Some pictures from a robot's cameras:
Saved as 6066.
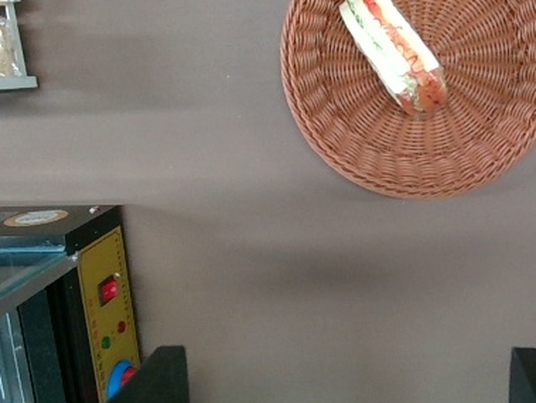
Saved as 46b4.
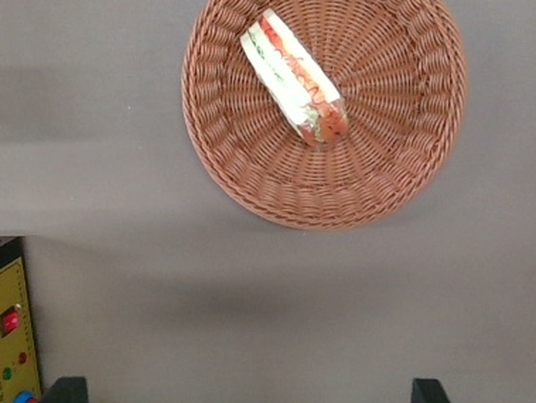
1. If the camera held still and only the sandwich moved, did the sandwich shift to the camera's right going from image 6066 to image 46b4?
no
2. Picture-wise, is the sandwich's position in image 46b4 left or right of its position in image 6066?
left
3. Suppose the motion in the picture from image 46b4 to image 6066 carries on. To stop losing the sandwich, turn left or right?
right
